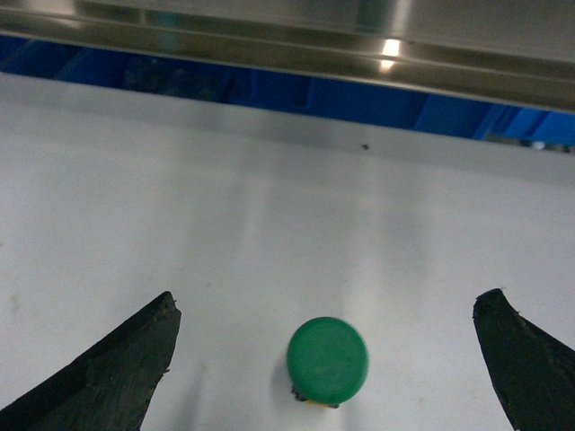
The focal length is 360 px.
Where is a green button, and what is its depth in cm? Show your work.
Location: (328, 360)
Endpoints: (327, 317), (327, 405)
Span in pixels = 405 - 317 = 88 px
Real span ≈ 3.6 cm
Distance = focal length * real span / span in pixels = 360 * 3.6 / 88 = 14.7 cm
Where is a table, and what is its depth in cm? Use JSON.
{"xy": [270, 198], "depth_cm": 28.3}
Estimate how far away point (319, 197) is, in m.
0.284
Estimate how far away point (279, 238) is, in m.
0.268
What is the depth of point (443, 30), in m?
0.205
